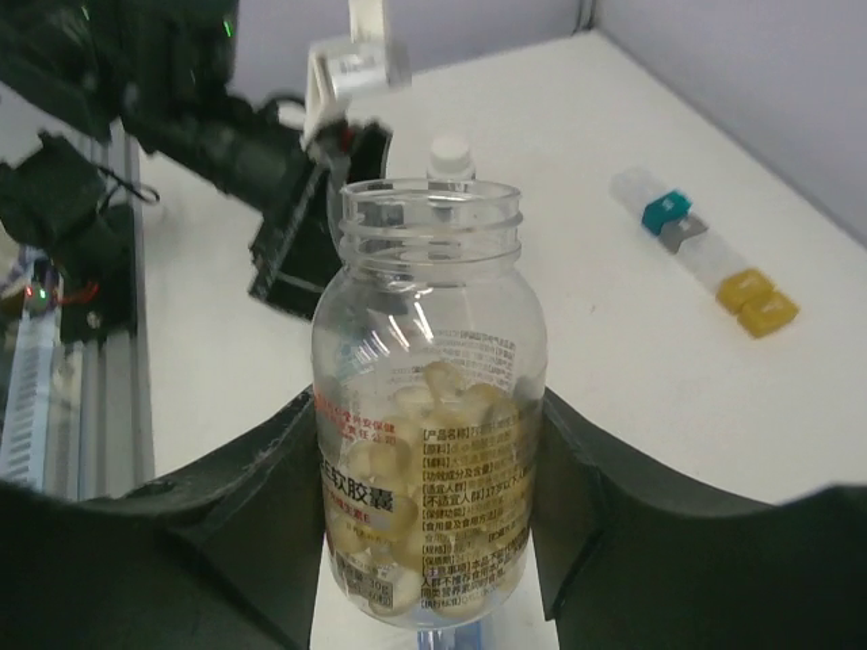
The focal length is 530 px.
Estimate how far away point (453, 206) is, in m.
0.088
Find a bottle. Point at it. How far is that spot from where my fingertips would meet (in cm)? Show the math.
Where the fingertips would meet: pixel (430, 391), depth ≈ 14.9 cm
Bottle: pixel (428, 400), depth ≈ 9.5 cm
Ahead = object depth - fingertip depth = 9.5 - 14.9 = -5.4 cm
Right of the fingertips ≈ 0.0 cm
Down from the fingertips ≈ -0.5 cm
Straight-line distance = √(ahead² + right² + down²) = √((-5.4)² + 0.0² + (-0.5)²) = 5.4 cm
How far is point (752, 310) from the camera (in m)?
0.467
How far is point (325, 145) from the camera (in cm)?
30.6
